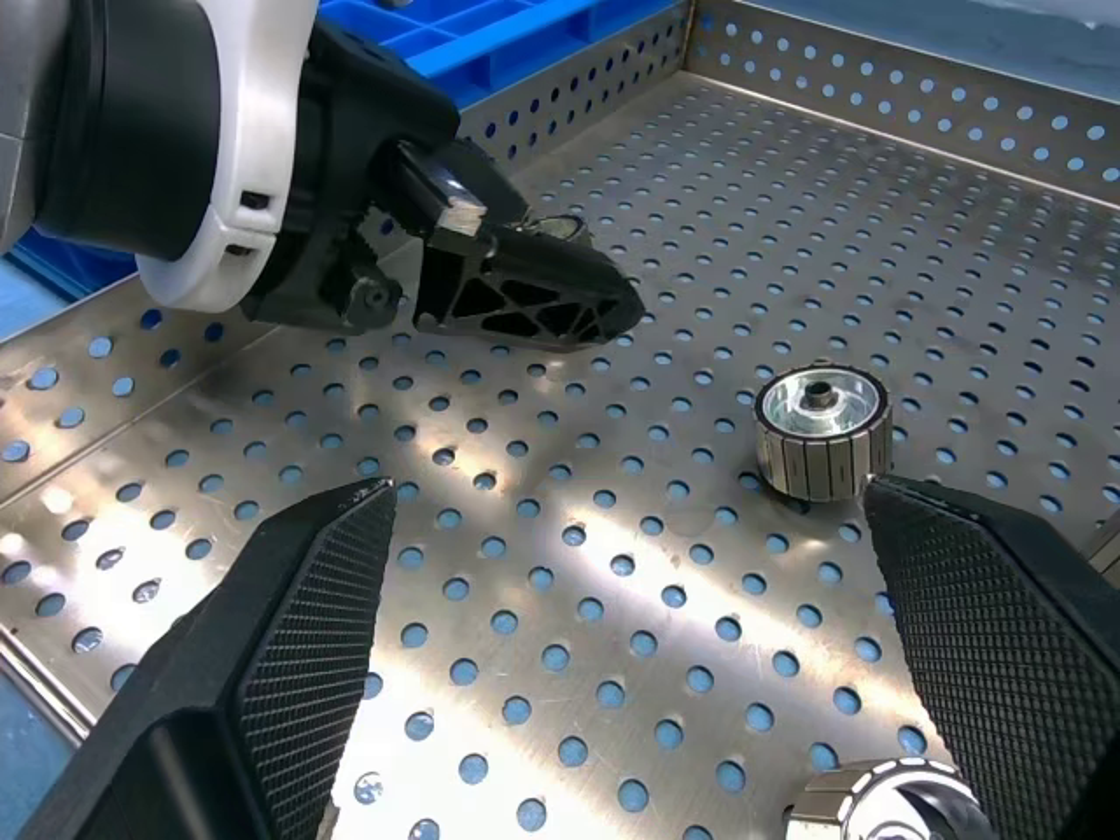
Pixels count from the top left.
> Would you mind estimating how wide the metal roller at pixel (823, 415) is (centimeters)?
Approximately 3.5 centimeters.
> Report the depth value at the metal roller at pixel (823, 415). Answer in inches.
Approximately 7.6 inches.
